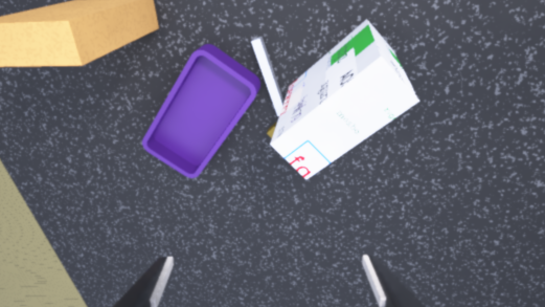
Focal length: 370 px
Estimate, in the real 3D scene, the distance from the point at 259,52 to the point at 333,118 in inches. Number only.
6.0
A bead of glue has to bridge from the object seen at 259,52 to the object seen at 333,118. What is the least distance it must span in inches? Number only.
0.5
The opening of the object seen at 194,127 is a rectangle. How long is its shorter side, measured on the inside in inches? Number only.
2.8
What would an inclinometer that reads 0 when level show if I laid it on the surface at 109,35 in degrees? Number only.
90
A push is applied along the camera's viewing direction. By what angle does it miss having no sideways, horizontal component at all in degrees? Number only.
32
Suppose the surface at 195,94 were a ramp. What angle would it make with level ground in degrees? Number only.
0
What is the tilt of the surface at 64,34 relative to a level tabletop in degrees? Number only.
1
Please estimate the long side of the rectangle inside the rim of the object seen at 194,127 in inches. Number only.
5.9
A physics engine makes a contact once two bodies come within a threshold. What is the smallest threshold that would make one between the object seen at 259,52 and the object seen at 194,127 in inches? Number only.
0.4
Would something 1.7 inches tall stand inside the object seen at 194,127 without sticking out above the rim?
No
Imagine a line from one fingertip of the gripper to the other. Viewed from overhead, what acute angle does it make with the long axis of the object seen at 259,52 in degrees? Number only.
71
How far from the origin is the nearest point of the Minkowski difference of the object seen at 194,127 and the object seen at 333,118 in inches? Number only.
1.3
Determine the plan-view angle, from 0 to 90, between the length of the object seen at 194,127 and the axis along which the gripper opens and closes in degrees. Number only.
56
